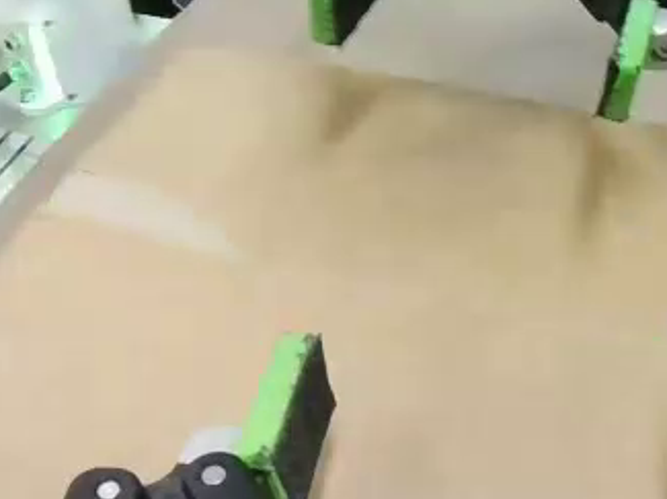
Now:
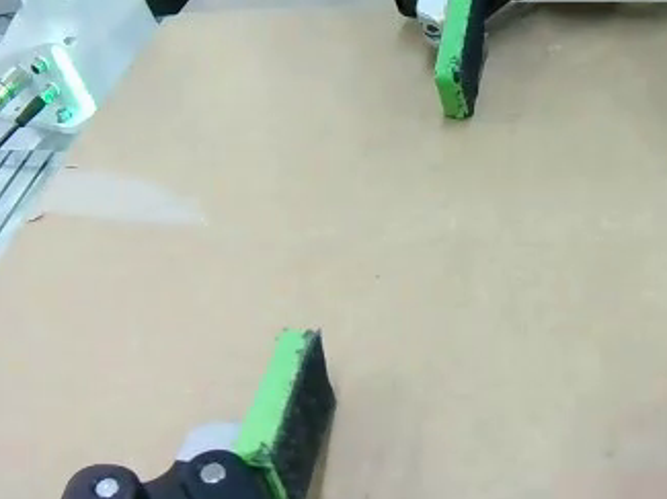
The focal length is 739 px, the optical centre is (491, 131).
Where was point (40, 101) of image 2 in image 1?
[6, 77]
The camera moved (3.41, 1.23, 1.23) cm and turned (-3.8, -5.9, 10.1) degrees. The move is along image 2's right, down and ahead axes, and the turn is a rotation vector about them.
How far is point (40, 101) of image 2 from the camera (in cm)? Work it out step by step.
Same point in image 1: (6, 77)
Lens distortion: too large to triangulate
Depth by eye: about 59.7 cm
